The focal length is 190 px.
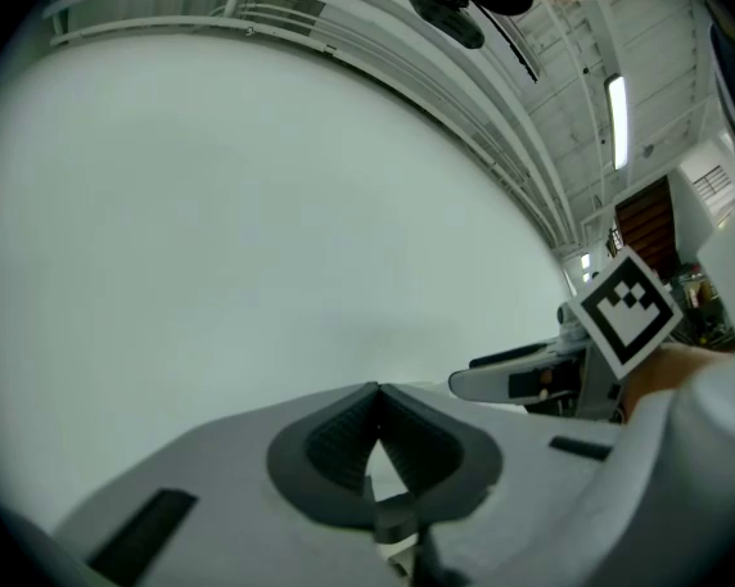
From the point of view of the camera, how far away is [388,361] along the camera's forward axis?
0.24 meters

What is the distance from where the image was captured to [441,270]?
0.37m

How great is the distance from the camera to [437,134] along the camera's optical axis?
0.84 meters

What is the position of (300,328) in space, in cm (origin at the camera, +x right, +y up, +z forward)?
(-7.2, -3.7, 20.2)

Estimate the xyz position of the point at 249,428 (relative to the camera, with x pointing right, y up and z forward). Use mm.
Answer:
(-41, -46, 54)

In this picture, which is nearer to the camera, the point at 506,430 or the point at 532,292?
the point at 506,430

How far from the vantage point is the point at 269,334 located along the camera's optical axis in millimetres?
183

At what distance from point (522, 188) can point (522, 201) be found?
174 mm

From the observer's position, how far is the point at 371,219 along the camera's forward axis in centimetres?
31.7

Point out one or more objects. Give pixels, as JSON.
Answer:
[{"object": "long white ceiling tube lamp", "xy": [616, 120]}]

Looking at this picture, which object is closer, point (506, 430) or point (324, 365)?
point (506, 430)

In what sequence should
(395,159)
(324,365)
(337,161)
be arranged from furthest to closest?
(395,159)
(337,161)
(324,365)

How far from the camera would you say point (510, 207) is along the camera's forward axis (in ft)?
3.92

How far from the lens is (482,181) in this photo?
36.91 inches

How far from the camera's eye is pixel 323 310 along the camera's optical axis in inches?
8.72

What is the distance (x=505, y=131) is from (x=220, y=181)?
5.120 ft

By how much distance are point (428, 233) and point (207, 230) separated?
0.39 m

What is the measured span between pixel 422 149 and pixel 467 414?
0.80 meters
